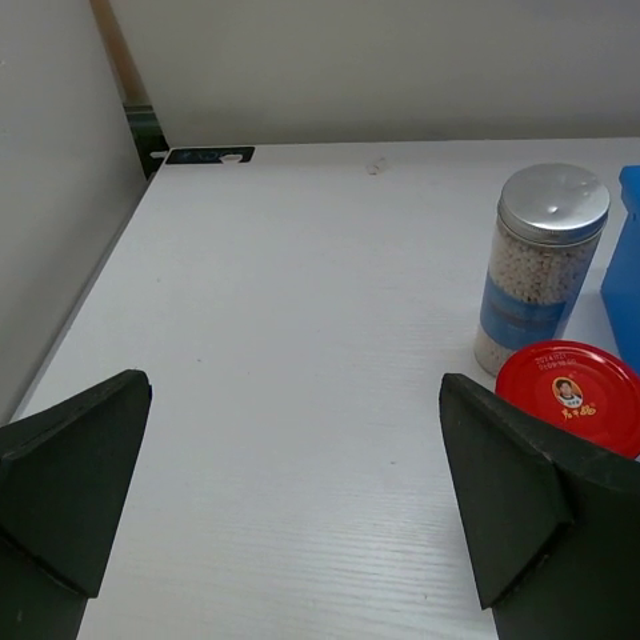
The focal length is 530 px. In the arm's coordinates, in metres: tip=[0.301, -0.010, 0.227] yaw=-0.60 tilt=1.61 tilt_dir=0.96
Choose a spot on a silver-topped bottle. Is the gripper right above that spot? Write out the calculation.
Silver-topped bottle: at (552, 206)
Going straight down, the gripper lands at: (337, 596)
Offset right in the picture: about 0.134 m
Offset up in the picture: about 0.156 m
Picture right, in the arm's axes = (cos(yaw), sin(yaw)) = (cos(-0.60), sin(-0.60)) = (0.825, -0.565)
Picture up, in the arm's axes = (-sin(yaw), cos(yaw)) = (0.565, 0.825)
Move = offset right * picture right + offset up * picture up = 0.134 * (0.825, -0.565) + 0.156 * (0.565, 0.825) = (0.199, 0.053) m
Goal = tip + move = (0.301, -0.010) + (0.199, 0.053) = (0.500, 0.043) m
Distance to move = sqrt(0.199^2 + 0.053^2) = 0.206 m
Lined up (within 0.02 m)? 0.206 >= 0.02, so no
